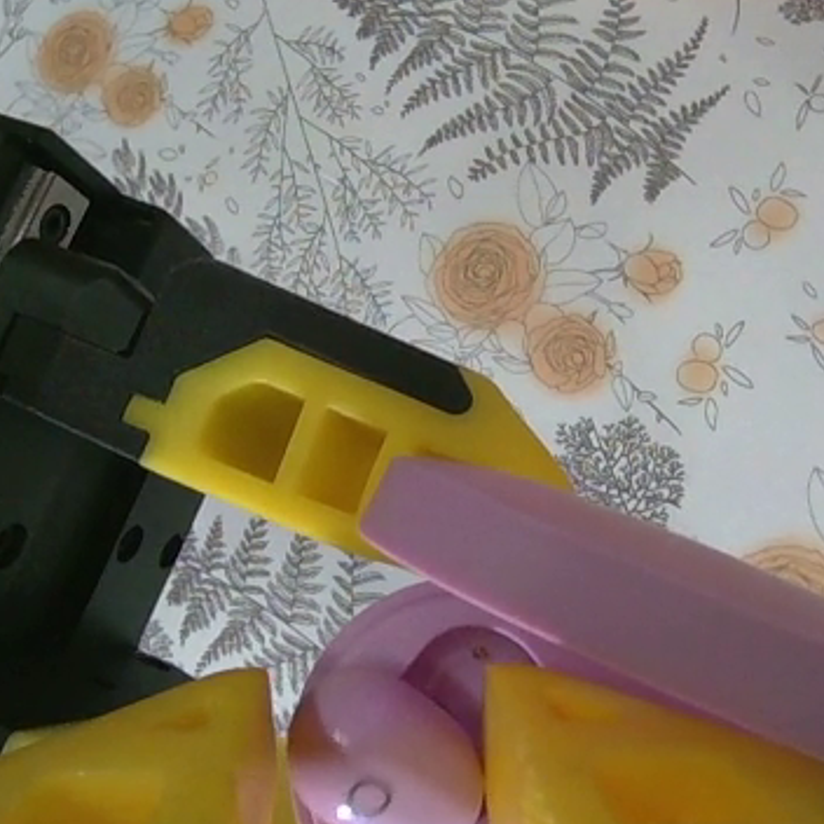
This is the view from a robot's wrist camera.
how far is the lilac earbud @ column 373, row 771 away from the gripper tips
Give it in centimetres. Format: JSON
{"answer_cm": 0.6}

